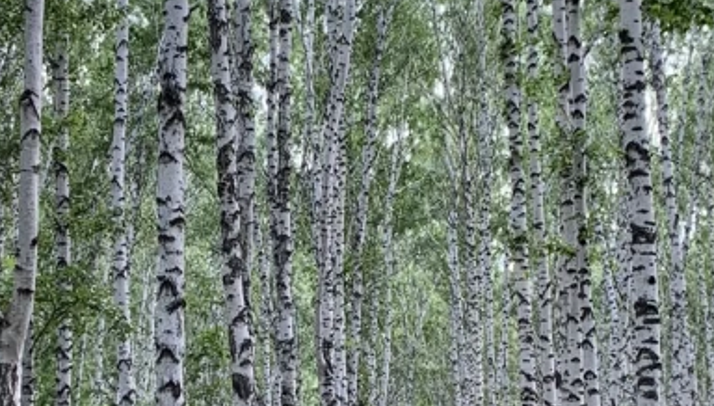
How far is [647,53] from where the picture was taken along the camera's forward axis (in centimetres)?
1767

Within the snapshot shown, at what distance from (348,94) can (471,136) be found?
3.91 meters

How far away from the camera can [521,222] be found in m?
14.0

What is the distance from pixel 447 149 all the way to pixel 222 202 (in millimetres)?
17094

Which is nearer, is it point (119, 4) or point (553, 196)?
point (119, 4)

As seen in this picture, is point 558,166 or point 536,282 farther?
point 536,282

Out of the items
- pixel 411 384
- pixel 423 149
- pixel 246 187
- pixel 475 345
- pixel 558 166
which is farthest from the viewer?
pixel 411 384

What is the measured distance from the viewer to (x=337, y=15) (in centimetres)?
1691

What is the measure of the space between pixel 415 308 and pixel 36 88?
3474cm

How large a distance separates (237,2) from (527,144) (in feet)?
13.2

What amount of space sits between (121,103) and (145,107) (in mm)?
9621

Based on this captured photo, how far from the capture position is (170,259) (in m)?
8.49

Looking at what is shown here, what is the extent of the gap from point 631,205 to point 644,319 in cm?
95

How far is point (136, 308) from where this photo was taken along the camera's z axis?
30.4 meters

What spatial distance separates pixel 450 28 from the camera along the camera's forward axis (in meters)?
24.9

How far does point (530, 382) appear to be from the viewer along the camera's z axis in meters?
13.7

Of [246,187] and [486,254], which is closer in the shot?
[246,187]

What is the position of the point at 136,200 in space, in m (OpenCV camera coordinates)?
(-4.82, -0.04, 22.97)

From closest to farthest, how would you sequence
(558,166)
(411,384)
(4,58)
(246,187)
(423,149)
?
(558,166), (246,187), (4,58), (423,149), (411,384)

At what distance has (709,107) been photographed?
23614mm

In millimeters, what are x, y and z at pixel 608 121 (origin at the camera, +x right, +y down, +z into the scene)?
(6339, -1998, 26875)

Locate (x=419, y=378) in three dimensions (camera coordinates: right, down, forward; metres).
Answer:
(2.78, 7.85, 46.37)

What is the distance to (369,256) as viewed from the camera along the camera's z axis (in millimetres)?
22407
